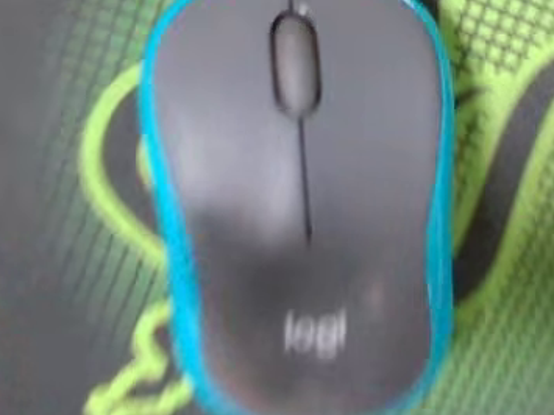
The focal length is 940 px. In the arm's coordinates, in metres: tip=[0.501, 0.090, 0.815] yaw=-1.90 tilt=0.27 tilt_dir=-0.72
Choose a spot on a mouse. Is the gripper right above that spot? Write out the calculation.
Mouse: at (300, 194)
Going straight down, the gripper lands at: (337, 253)
Gap right in the picture ≈ -0.006 m
Gap up in the picture ≈ 0.011 m
Picture right, in the arm's axes = (cos(yaw), sin(yaw)) = (cos(-1.90), sin(-1.90)) = (-0.323, -0.946)
Picture up, in the arm's axes = (-sin(yaw), cos(yaw)) = (0.946, -0.323)
Move = gap right · picture right + gap up · picture up = -0.006 · (-0.323, -0.946) + 0.011 · (0.946, -0.323) = (0.012, 0.002) m
Target = tip + move = (0.501, 0.090) + (0.012, 0.002) = (0.513, 0.092) m
Length of the move = √(0.012² + 0.002²) = 0.012 m
Lined up (within 0.02 m)? 0.012 < 0.02, so yes
